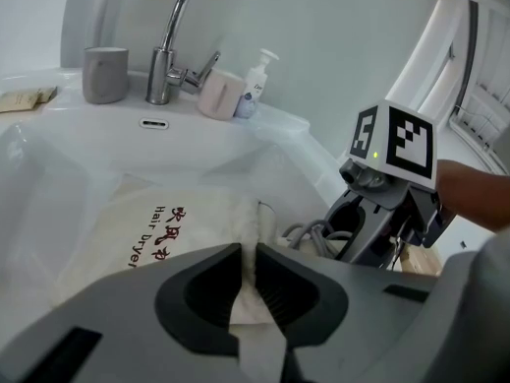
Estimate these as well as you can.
Operator: Not the length, the width: how wide is the pink cup?
Options: 7.8 centimeters | 13.3 centimeters | 22.8 centimeters | 4.6 centimeters
Robot: 7.8 centimeters
